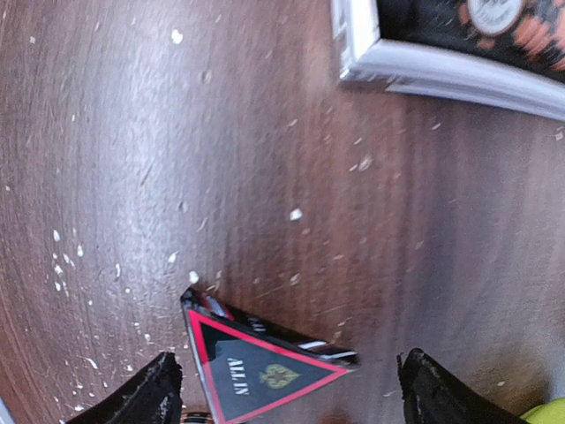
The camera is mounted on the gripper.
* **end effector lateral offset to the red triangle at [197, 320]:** 1.2 in to the left
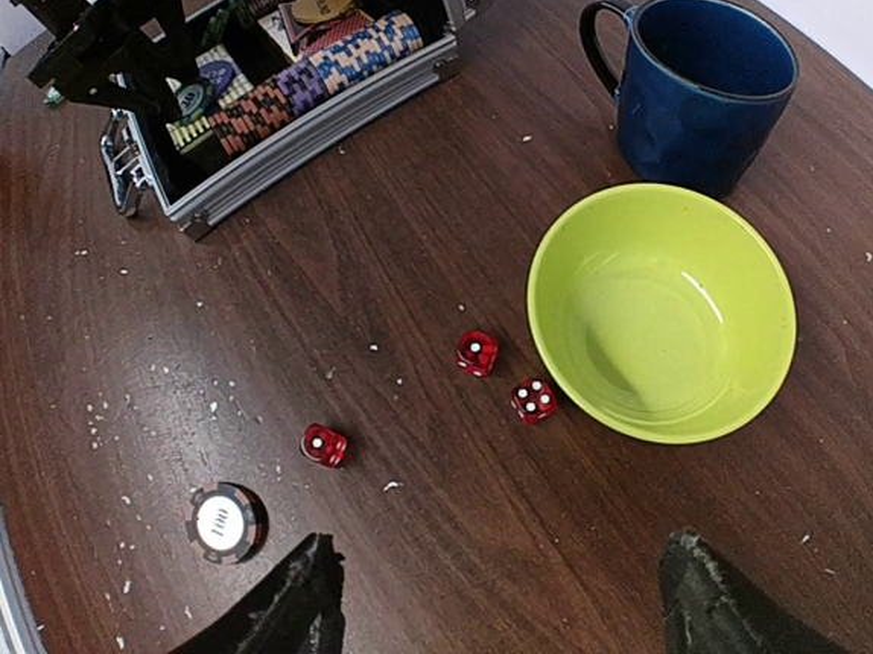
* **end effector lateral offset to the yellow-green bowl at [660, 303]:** 3.0 in to the right
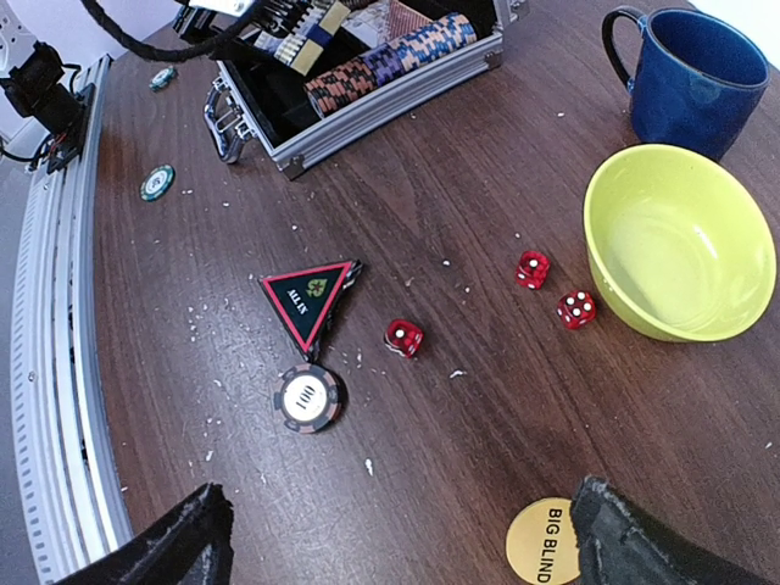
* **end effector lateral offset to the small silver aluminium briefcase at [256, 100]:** 4.6 in to the left
